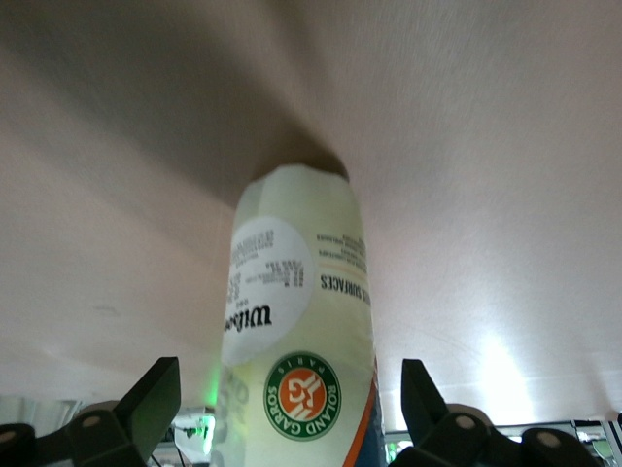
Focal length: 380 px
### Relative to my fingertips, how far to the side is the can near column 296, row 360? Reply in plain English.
The left-right offset of the can near column 296, row 360 with respect to the end effector is 0.4 centimetres to the right.

